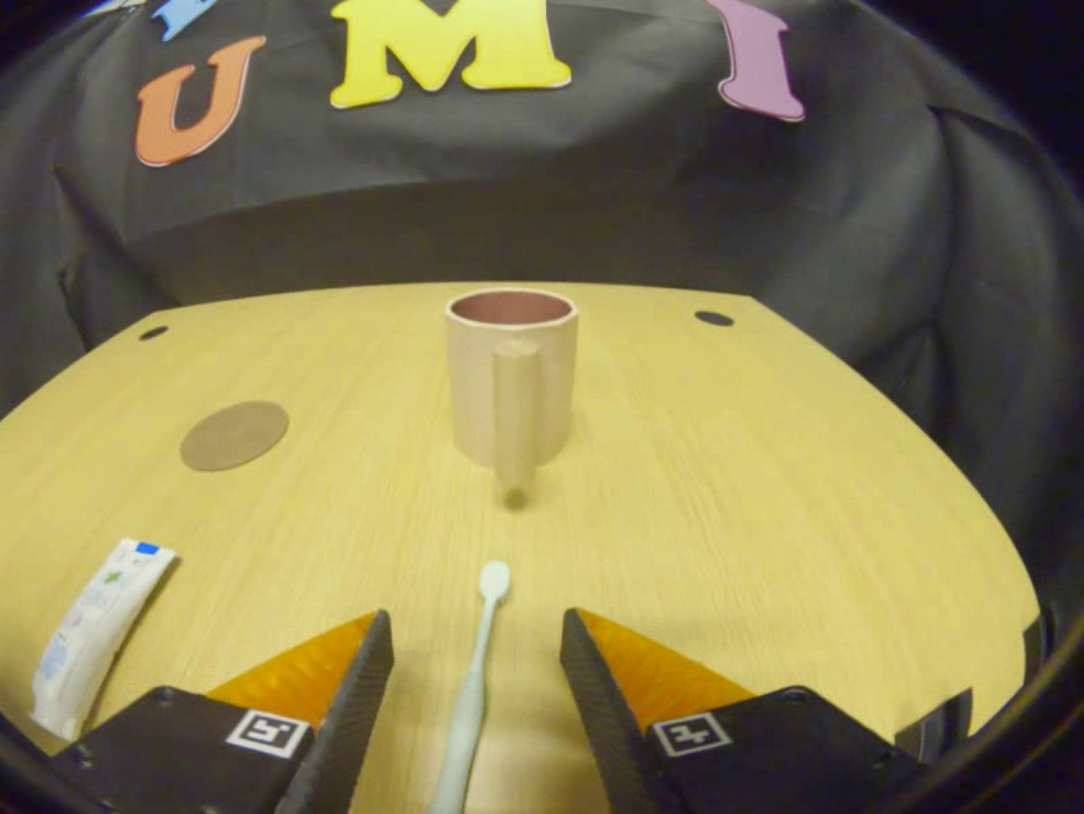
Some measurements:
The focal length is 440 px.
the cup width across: 75 mm.
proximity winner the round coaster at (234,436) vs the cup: The cup.
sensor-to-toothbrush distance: 199 mm.
